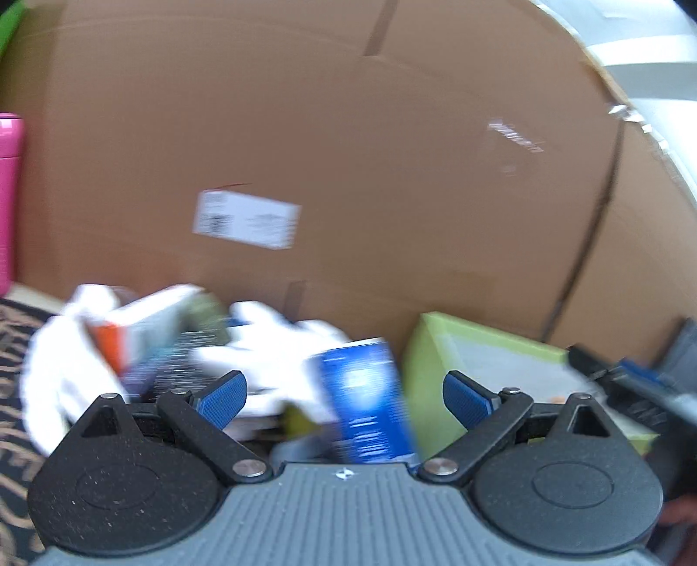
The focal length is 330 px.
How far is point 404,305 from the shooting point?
0.283 meters

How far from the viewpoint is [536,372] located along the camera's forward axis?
305 millimetres

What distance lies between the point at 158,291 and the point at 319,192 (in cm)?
15.5

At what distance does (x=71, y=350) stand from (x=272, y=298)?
0.162 meters

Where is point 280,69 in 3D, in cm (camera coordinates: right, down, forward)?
(-4.5, -16.1, 18.7)

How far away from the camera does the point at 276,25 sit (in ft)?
0.558

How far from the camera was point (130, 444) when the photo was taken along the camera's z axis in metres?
0.057

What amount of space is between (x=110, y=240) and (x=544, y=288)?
1.388 ft

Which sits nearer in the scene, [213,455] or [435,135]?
[213,455]

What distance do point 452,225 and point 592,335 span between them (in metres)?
0.287

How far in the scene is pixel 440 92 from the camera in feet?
0.685

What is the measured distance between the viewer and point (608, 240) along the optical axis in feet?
0.937

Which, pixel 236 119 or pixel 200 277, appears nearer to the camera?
pixel 236 119

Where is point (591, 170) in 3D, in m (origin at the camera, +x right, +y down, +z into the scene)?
(0.266, -0.133, 0.252)

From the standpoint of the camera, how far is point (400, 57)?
7.61 inches

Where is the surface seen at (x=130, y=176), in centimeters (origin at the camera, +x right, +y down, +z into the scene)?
(-16.6, -9.2, 19.8)

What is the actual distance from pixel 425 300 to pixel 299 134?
0.577 ft

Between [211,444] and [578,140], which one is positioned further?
[578,140]

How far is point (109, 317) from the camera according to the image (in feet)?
0.556

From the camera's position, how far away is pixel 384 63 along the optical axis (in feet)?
0.638

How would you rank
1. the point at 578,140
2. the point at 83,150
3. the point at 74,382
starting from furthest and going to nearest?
the point at 578,140
the point at 83,150
the point at 74,382

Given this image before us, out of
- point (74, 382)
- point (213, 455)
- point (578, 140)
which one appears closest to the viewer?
point (213, 455)

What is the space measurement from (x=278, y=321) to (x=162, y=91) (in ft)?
0.690
